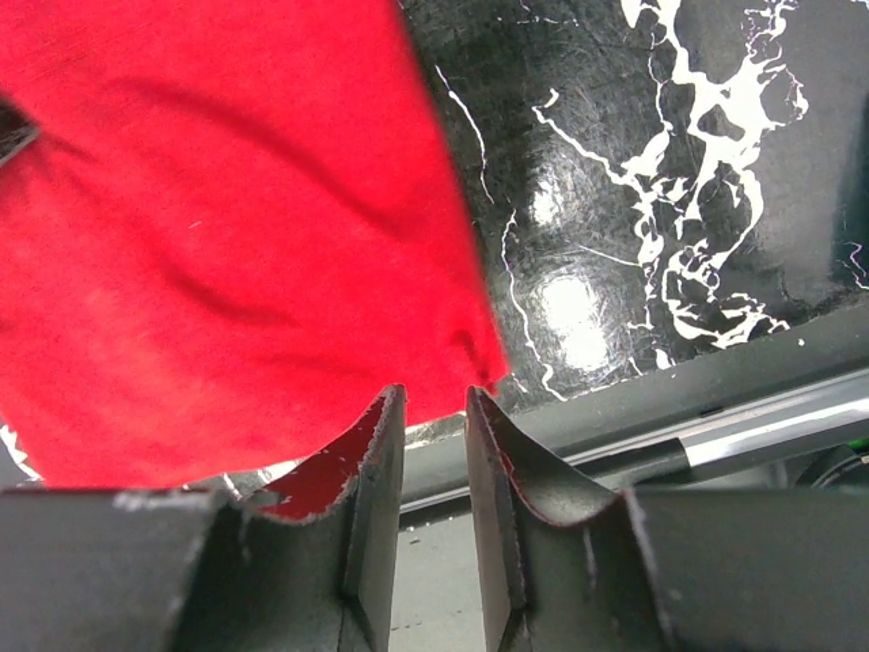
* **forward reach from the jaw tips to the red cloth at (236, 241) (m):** 0.08
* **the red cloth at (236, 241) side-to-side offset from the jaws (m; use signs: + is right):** -0.08
